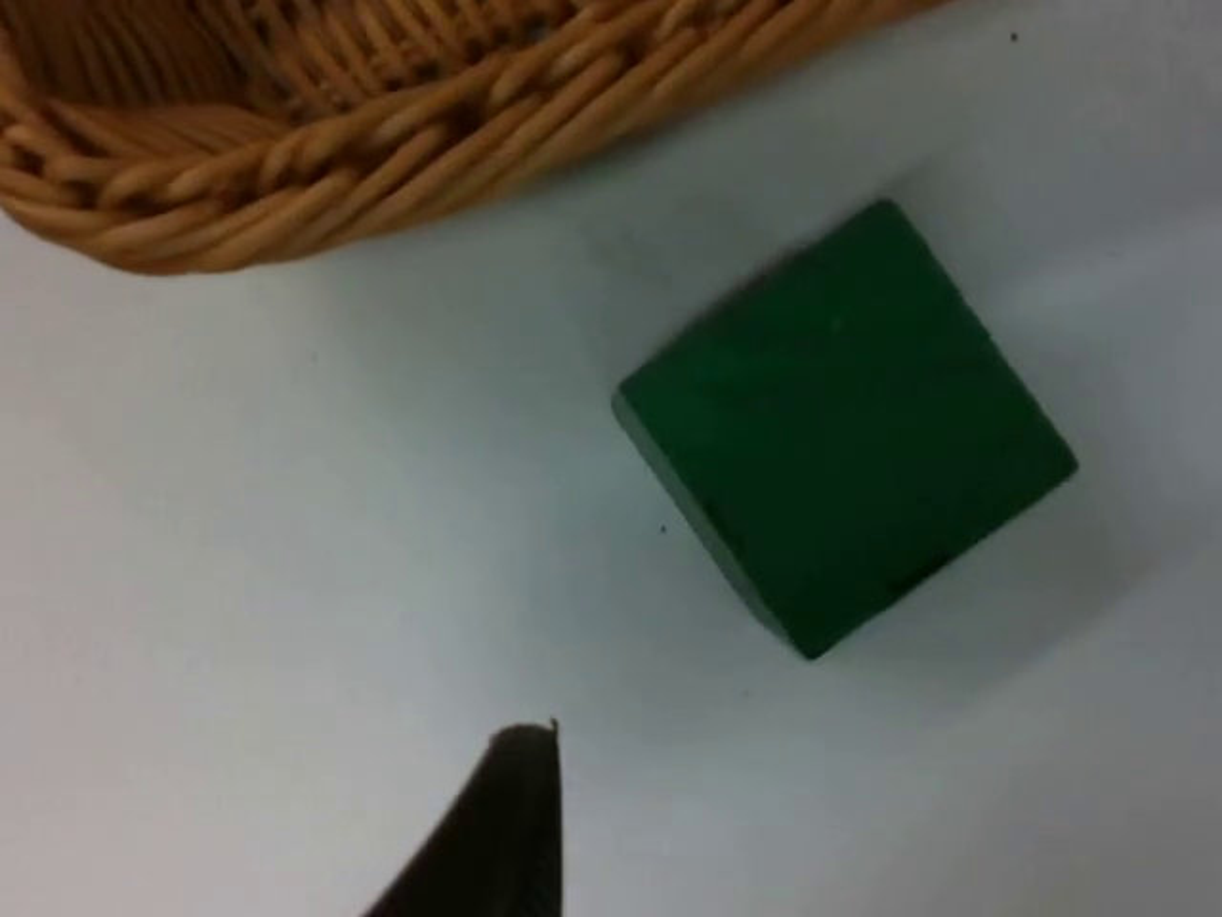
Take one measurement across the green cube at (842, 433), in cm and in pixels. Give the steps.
Physical span ≈ 4.9 cm
Edge pixels: (742, 291), (937, 568)
Span in pixels = √((937 - 742)² + (568 - 291)²) = 339 px
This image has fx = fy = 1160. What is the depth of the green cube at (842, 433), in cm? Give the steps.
Depth = focal length · physical span / span in pixels = 1160 · 4.9 / 339 = 16.8 cm
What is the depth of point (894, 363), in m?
0.168
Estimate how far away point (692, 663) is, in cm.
21.4
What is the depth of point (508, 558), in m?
0.214
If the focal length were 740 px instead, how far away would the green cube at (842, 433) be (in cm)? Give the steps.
Depth = focal length · physical span / span in pixels = 740 · 4.9 / 339 = 10.7 cm
